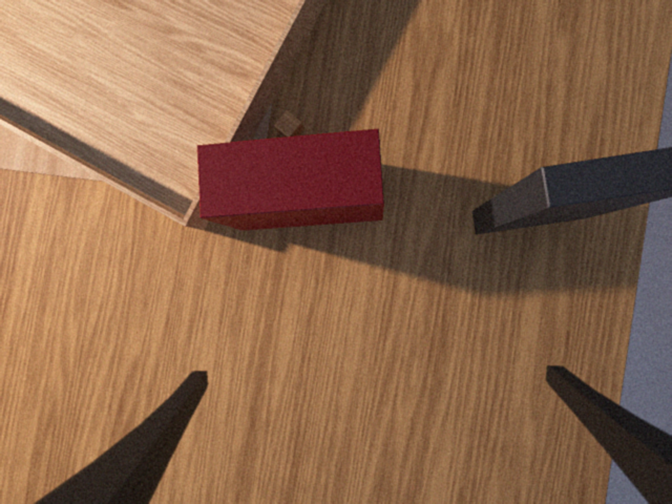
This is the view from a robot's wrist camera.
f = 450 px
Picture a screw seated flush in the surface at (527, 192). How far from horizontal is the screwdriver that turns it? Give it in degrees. ~0°
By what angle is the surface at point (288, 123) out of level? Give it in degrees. ~0°
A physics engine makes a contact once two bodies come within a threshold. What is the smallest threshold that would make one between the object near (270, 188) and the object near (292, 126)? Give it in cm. ~2.5 centimeters
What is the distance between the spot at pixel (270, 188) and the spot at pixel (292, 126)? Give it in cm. ~10.8 centimeters
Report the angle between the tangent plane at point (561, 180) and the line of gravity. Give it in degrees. ~90°
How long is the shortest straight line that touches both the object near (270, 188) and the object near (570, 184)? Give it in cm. ~7.8 centimeters
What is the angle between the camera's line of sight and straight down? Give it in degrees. ~6°
